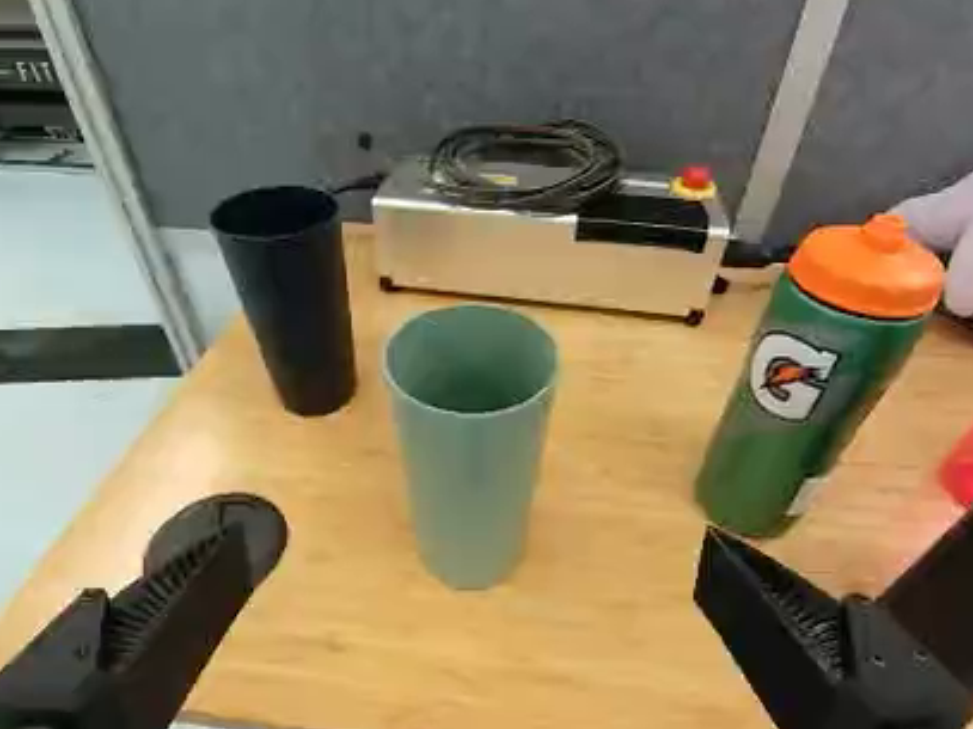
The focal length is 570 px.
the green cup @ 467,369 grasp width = 6.9 centimeters.
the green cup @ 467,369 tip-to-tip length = 17.6 centimeters.
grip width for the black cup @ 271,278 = 7.4 centimeters.
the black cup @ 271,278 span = 17.6 centimeters.
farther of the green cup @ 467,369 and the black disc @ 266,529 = The black disc.
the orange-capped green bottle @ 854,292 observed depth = 27.4 centimeters.
